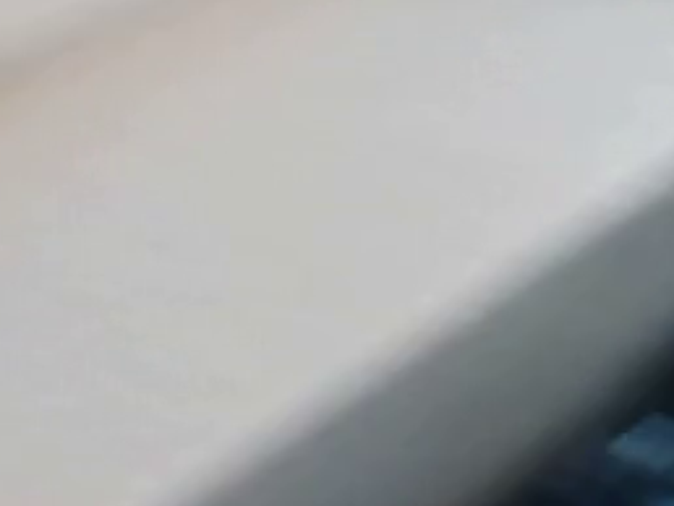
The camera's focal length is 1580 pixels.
### Compute the depth of the point at (664, 35) in camera coordinates.
A. 58.5 centimeters
B. 32.2 centimeters
B.

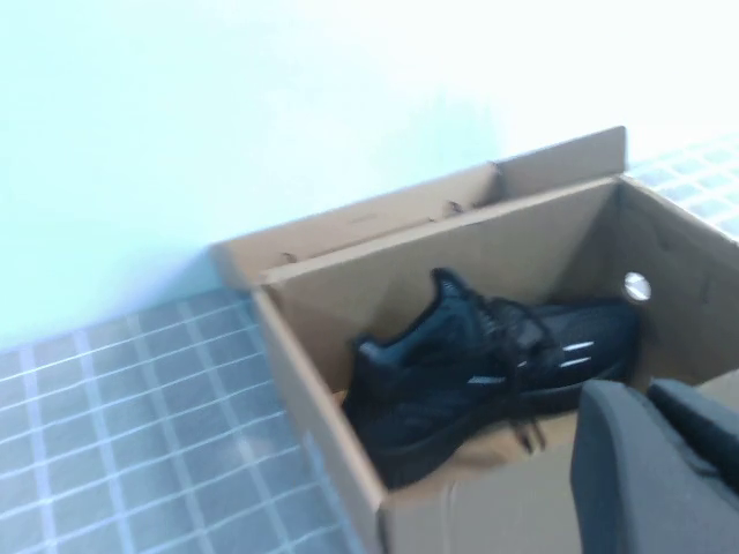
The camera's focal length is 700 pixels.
### Compute the depth of the point at (74, 269) in camera coordinates.
A. 31.0 centimeters
B. 65.8 centimeters
B.

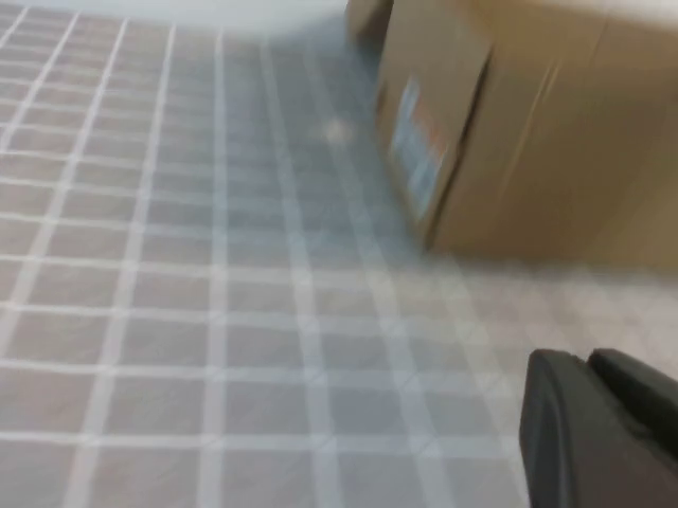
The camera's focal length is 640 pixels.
### Compute the depth of the point at (99, 64) in camera coordinates.
A. 58.4 centimeters
B. 103.8 centimeters
A.

